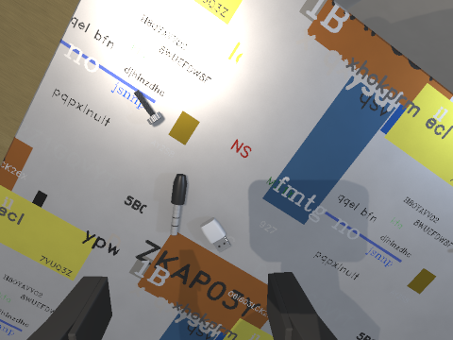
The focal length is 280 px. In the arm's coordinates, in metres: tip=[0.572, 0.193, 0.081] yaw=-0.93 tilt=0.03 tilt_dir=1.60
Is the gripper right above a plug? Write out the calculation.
Plug: at (177, 200)
Spot straight below the gripper: (204, 190)
Offset right in the image ≈ -0.021 m
Offset up in the image ≈ -0.005 m
Image right, in the arm's axes = (cos(yaw), sin(yaw)) = (cos(-0.93), sin(-0.93)) = (0.598, -0.802)
Image up, in the arm's axes = (-sin(yaw), cos(yaw)) = (0.802, 0.598)
Move = offset right × image right + offset up × image up = -0.021 × (0.598, -0.802) + (-0.005) × (0.802, 0.598) = (-0.017, 0.014) m
Goal = tip + move = (0.572, 0.193) + (-0.017, 0.014) = (0.555, 0.207) m
Distance to move = √((-0.017)² + 0.014²) = 0.022 m
Lined up (within 0.02 m)? 0.022 ≥ 0.02, so no
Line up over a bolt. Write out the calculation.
Bolt: at (148, 109)
Spot straight below the gripper: (204, 190)
Offset right in the image ≈ -0.041 m
Offset up in the image ≈ 0.069 m
Image right, in the arm's axes = (cos(yaw), sin(yaw)) = (cos(-0.93), sin(-0.93)) = (0.598, -0.802)
Image up, in the arm's axes = (-sin(yaw), cos(yaw)) = (0.802, 0.598)
Move = offset right × image right + offset up × image up = -0.041 × (0.598, -0.802) + 0.069 × (0.802, 0.598) = (0.031, 0.074) m
Goal = tip + move = (0.572, 0.193) + (0.031, 0.074) = (0.603, 0.267) m
Distance to move = √(0.031² + 0.074²) = 0.080 m
Lined up before moving (within 0.02 m)? 0.080 ≥ 0.02, so no
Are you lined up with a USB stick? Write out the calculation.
USB stick: at (215, 234)
Spot straight below the gripper: (204, 190)
Offset right in the image ≈ 0.009 m
Offset up in the image ≈ -0.038 m
Image right, in the arm's axes = (cos(yaw), sin(yaw)) = (cos(-0.93), sin(-0.93)) = (0.598, -0.802)
Image up, in the arm's axes = (-sin(yaw), cos(yaw)) = (0.802, 0.598)
Move = offset right × image right + offset up × image up = 0.009 × (0.598, -0.802) + (-0.038) × (0.802, 0.598) = (-0.025, -0.030) m
Goal = tip + move = (0.572, 0.193) + (-0.025, -0.030) = (0.547, 0.163) m
Distance to move = √((-0.025)² + (-0.030)²) = 0.039 m
Lined up (within 0.02 m)? 0.039 ≥ 0.02, so no
